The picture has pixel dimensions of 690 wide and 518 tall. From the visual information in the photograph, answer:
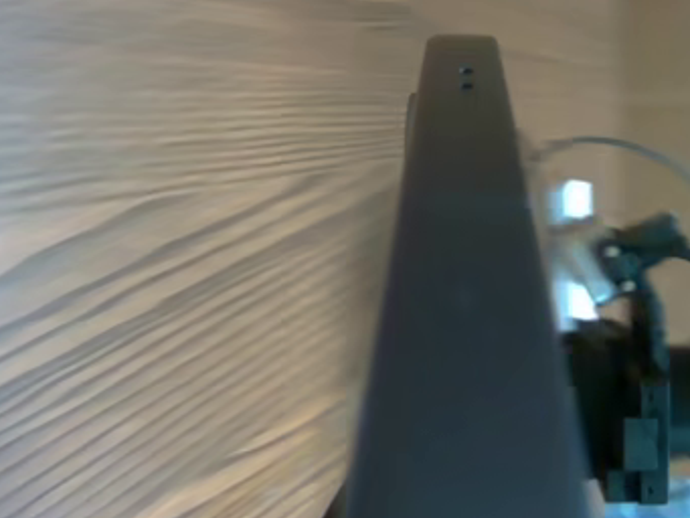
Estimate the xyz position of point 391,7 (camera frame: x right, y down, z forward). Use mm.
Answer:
(30, -157, 402)

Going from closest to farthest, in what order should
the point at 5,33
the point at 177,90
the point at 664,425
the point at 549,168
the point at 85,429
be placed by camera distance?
the point at 5,33, the point at 85,429, the point at 177,90, the point at 664,425, the point at 549,168

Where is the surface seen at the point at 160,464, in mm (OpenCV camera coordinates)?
(-73, 82, 276)

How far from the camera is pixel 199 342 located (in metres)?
0.289

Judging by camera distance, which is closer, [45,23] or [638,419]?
[45,23]

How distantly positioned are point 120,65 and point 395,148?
0.200m

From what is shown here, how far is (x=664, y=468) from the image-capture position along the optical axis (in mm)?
293

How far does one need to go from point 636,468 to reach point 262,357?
0.183m

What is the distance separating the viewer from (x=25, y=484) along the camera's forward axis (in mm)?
231

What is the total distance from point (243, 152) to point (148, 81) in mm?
57

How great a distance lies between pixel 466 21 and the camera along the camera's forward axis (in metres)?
0.491

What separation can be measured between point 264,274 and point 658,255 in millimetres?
191

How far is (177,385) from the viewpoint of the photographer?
28.1cm

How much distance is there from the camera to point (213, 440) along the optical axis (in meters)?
0.298

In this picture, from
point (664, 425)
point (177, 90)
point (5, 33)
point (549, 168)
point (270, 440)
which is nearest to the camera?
point (5, 33)

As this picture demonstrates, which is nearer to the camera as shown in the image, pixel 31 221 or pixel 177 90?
pixel 31 221

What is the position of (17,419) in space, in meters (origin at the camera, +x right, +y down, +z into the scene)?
(-0.106, 0.052, 0.228)

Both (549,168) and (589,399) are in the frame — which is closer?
(589,399)

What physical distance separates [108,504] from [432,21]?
35.2 cm

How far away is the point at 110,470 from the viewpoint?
257 mm

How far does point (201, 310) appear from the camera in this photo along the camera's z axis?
0.948 feet

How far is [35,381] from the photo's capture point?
0.232 metres
